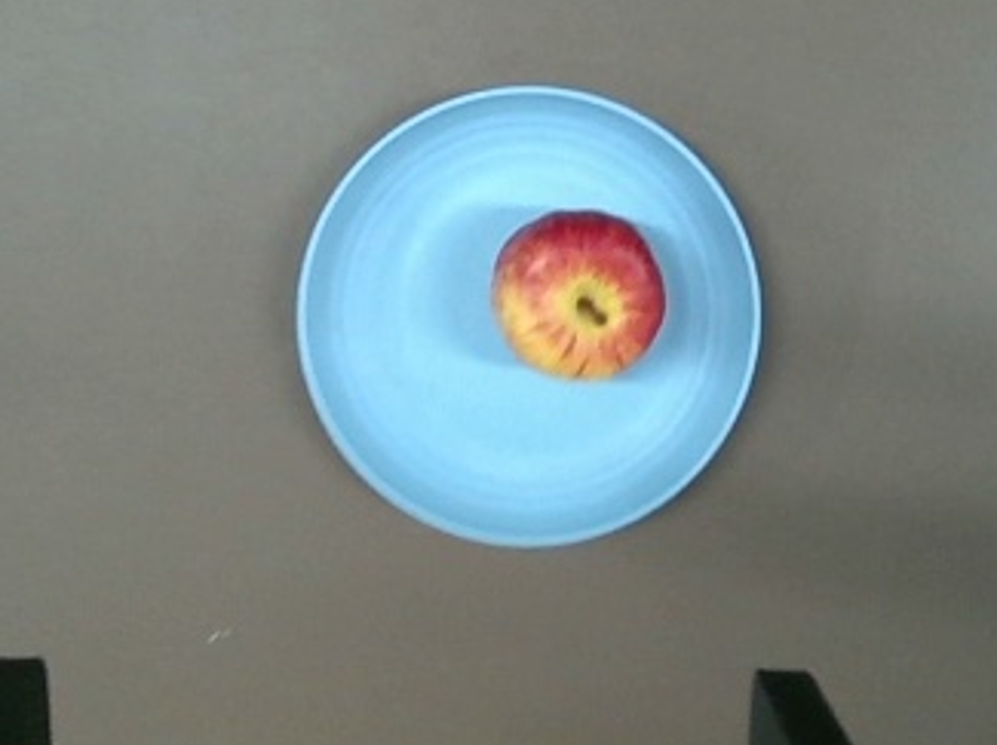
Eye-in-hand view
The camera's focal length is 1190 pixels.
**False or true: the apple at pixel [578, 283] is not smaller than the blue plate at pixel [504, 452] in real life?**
false

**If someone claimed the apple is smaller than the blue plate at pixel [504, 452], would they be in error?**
no

